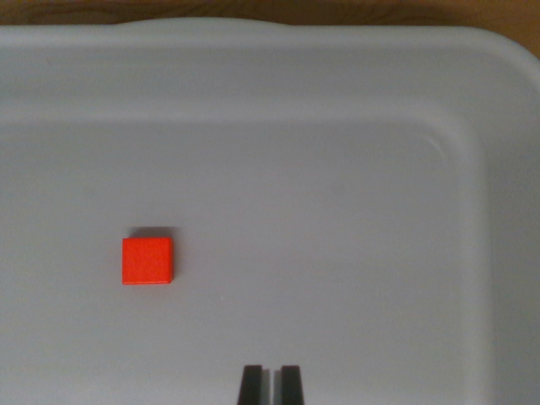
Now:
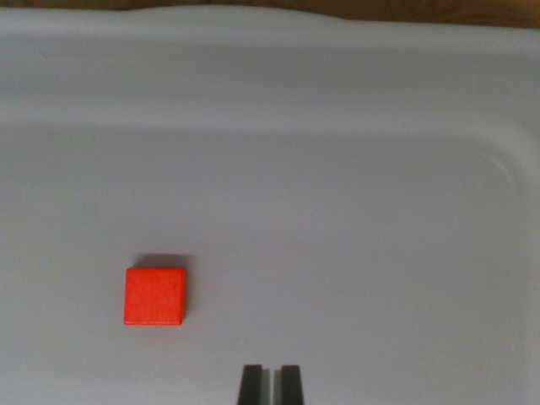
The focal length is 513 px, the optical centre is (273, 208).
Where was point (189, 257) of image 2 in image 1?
[176, 229]
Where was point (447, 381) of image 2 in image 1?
[396, 325]
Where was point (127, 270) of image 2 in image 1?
[124, 240]
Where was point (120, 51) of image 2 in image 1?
[112, 57]
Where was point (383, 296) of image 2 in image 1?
[340, 256]
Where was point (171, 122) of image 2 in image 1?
[157, 116]
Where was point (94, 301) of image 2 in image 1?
[96, 268]
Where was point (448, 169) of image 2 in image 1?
[391, 147]
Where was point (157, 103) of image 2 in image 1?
[144, 100]
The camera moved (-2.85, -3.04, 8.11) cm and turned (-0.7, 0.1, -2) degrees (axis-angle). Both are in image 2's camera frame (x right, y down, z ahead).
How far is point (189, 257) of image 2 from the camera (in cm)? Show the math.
In image 1: (176, 229)
Lens distortion: small
Corrected for the turn = (176, 229) rotated by (0.7, -0.1, 2) degrees = (175, 219)
Parallax in y = 219 − 257 = -38 px
Pixels from centre = 219 − 208 = 11 px
Depth = (focal length × move down − pixels from centre × move ahead) / parallax = (513 × (-3.04) − 11 × 8.11) / (-38) = (-1559.52 − 89.21) / (-38) = -1648.73 / (-38) = 43.4 cm
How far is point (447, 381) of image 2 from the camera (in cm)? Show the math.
In image 1: (396, 325)
Lens distortion: small
Corrected for the turn = (396, 325) rotated by (0.7, -0.1, 2) degrees = (391, 323)
Parallax in y = 323 − 381 = -58 px
Pixels from centre = 323 − 208 = 115 px
Depth = (focal length × move down − pixels from centre × move ahead) / parallax = (513 × (-3.04) − 115 × 8.11) / (-58) = (-1559.52 − 932.65) / (-58) = -2492.17 / (-58) = 43.0 cm
